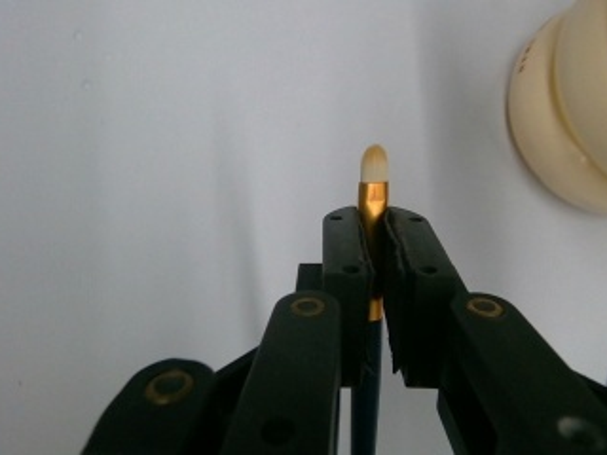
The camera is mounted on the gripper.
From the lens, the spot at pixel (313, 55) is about 7.6 in away.
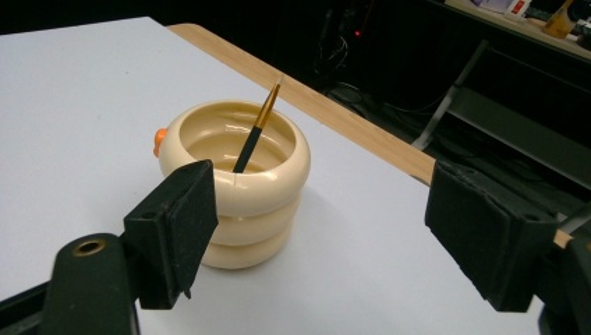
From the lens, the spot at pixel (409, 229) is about 12.0 in away.
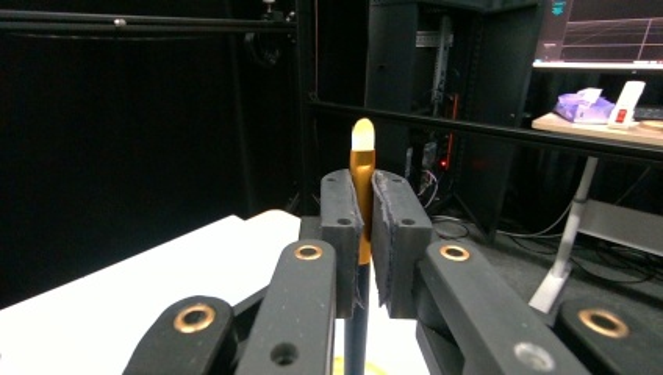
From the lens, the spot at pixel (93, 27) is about 33.4 in away.
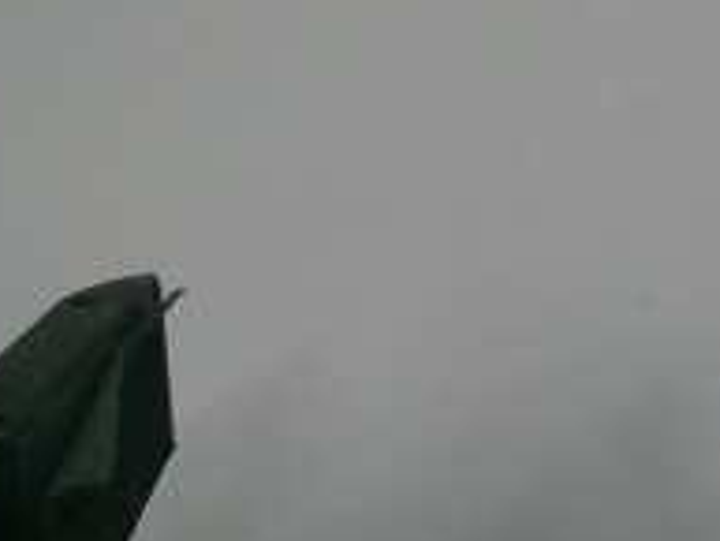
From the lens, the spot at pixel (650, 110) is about 7.8 in away.
